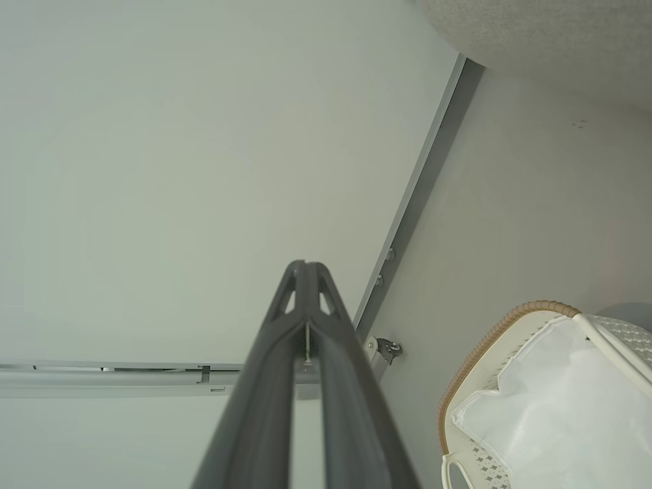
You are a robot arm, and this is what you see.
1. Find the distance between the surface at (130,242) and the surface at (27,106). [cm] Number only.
30.1
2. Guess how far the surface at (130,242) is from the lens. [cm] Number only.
67.8
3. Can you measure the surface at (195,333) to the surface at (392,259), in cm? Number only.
56.8
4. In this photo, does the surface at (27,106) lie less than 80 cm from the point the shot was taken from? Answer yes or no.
yes
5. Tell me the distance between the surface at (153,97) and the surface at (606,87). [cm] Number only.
60.8
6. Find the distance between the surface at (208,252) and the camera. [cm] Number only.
74.0
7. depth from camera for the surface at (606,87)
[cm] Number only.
27.0
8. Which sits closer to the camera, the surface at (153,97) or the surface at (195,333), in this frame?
surface at (153,97)
